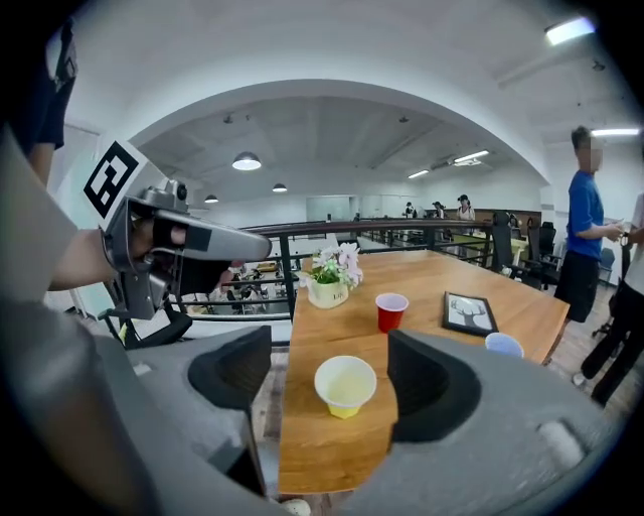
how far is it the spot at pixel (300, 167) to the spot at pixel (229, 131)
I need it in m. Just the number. 2.96
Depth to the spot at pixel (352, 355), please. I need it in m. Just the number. 0.27
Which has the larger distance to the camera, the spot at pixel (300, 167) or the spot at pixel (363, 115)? spot at pixel (300, 167)
